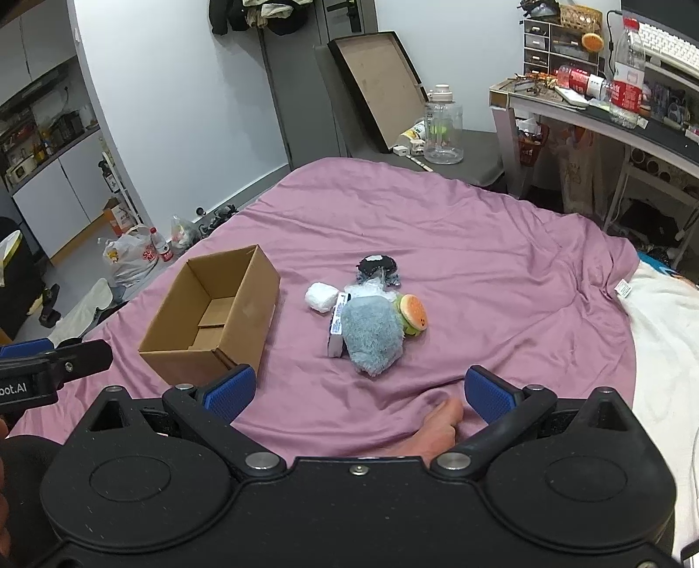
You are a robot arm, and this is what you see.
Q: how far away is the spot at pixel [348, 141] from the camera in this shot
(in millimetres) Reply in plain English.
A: The z-distance from the camera to the spot at pixel [348, 141] is 932 mm.
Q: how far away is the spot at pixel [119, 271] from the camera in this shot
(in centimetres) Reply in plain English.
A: The spot at pixel [119, 271] is at a depth of 130.8 cm.
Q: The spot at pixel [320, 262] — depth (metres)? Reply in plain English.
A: The spot at pixel [320, 262] has a depth from the camera of 0.570 m.
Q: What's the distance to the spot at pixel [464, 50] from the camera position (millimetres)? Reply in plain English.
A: Looking through the camera, the spot at pixel [464, 50] is about 868 mm away.
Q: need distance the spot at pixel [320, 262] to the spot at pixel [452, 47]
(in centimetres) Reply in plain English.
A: In the real scene, the spot at pixel [320, 262] and the spot at pixel [452, 47] are separated by 95.2 cm, point to point.
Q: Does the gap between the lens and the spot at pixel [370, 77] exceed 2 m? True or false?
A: false
